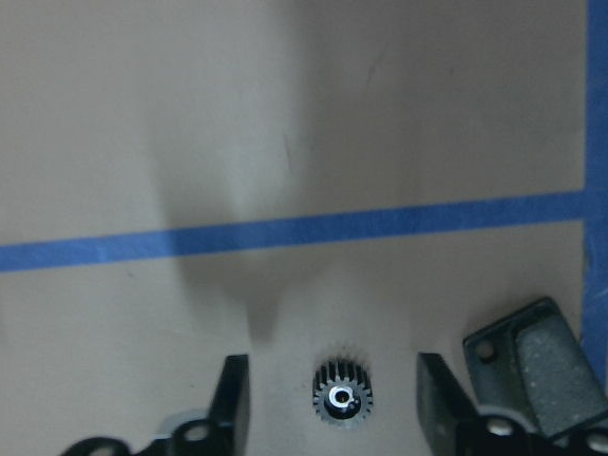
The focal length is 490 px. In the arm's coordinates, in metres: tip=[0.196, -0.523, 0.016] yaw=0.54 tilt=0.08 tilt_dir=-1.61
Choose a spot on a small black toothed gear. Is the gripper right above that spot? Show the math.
Small black toothed gear: pixel (341, 384)
Spot straight below the gripper: (330, 353)
Gap right in the image: about 0.003 m
Gap up in the image: about -0.009 m
Image right, in the arm's axes = (cos(yaw), sin(yaw)) = (cos(0.54), sin(0.54)) = (0.858, 0.514)
Image up, in the arm's axes = (-sin(yaw), cos(yaw)) = (-0.514, 0.858)
Move = gap right * image right + gap up * image up = 0.003 * (0.858, 0.514) + (-0.009) * (-0.514, 0.858) = (0.007, -0.006) m
Target = tip + move = (0.196, -0.523) + (0.007, -0.006) = (0.203, -0.529) m
Distance to move = sqrt(0.007^2 + (-0.006)^2) = 0.009 m
Lined up (within 0.02 m)? 0.009 < 0.02, so yes
